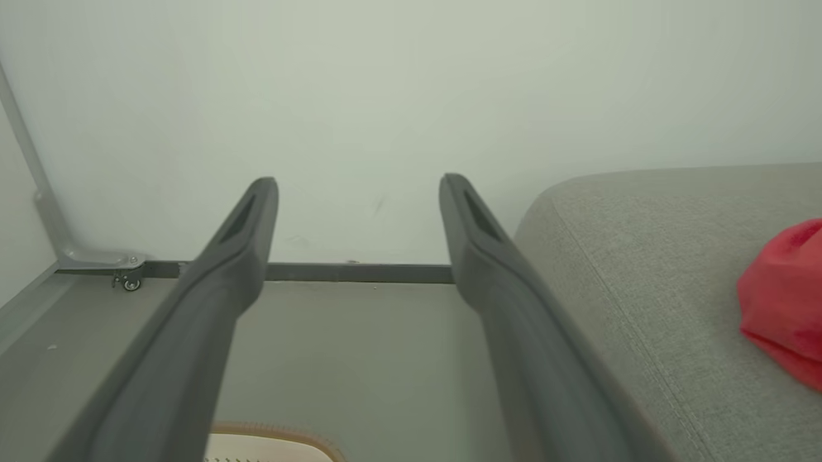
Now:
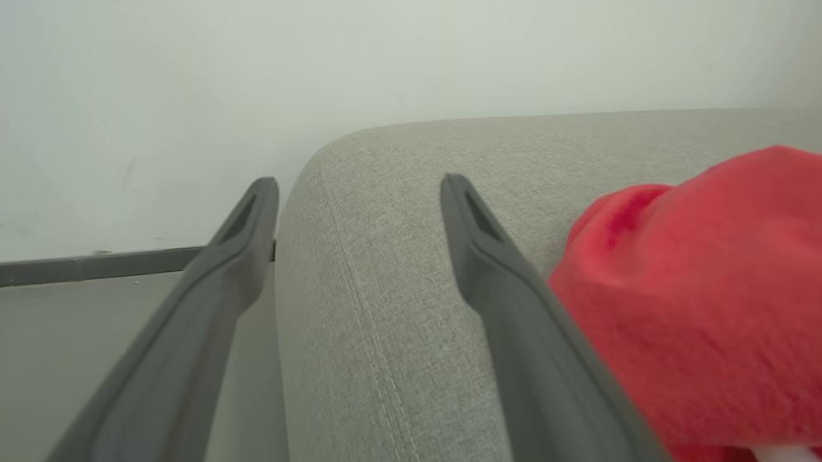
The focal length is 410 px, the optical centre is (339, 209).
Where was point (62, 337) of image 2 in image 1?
[325, 321]
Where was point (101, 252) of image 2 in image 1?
[349, 263]
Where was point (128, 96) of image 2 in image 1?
[389, 151]
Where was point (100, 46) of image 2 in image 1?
[377, 119]
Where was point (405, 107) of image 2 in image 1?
[611, 156]
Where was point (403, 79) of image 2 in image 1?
[610, 133]
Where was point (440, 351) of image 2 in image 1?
[669, 313]
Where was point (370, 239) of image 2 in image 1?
[608, 250]
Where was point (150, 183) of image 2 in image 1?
[393, 213]
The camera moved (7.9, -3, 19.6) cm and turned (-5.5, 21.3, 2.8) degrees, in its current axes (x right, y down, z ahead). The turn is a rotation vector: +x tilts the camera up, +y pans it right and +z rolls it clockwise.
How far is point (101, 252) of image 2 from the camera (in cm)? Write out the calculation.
Match in image 1: (349, 263)
Lens distortion: small
With the camera's turn undone = (349, 263) rotated by (5.5, -21.3, -2.8) degrees = (193, 228)
Disparity in x = 193 − 101 = 92 px
Pixels from centre = 193 − 339 = -146 px
Depth = (focal length × move right − pixels from centre × move ahead) ÷ disparity = (410 × 7.9 − (-146) × 19.6) ÷ 92 = (3239 − (-2861.6)) ÷ 92 = 6100.6 ÷ 92 = 66.3 cm
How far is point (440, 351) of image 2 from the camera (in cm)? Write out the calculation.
Match in image 1: (669, 313)
Lens distortion: small
With the camera's turn undone = (669, 313) rotated by (5.5, -21.3, -2.8) degrees = (468, 247)
Disparity in y = 247 − 351 = -104 px
Pixels from centre = 247 − 209 = 38 px
Depth = (focal length × move down − pixels from centre × move ahead) ÷ disparity = (410 × (-3) − 38 × 19.6) ÷ (-104) = (-1230 − 744.8) ÷ (-104) = -1974.8 ÷ (-104) = 19.0 cm
